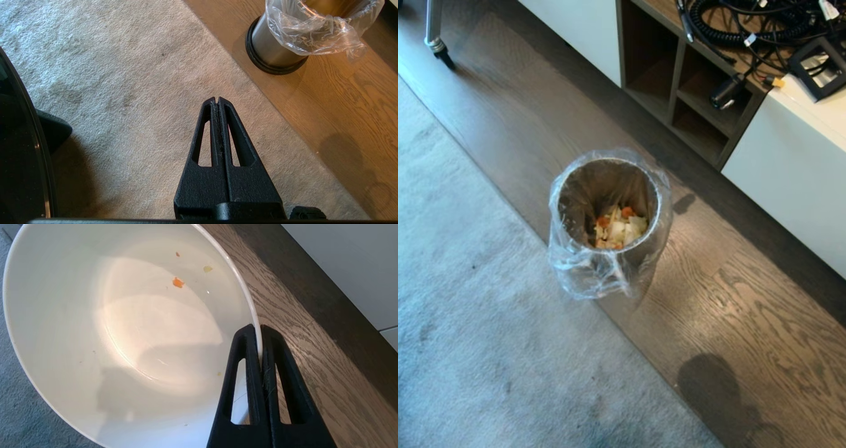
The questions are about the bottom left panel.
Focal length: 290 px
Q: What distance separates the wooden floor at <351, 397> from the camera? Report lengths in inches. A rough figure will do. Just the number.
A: 24
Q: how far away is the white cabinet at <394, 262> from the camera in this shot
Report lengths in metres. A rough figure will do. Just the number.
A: 0.35
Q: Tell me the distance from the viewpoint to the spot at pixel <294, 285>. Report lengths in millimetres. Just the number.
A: 646
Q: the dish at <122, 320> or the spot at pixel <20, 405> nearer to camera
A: dish at <122, 320>
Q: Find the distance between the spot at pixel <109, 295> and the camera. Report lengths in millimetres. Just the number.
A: 185
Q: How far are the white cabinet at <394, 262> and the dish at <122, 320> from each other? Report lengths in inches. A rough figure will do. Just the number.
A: 14
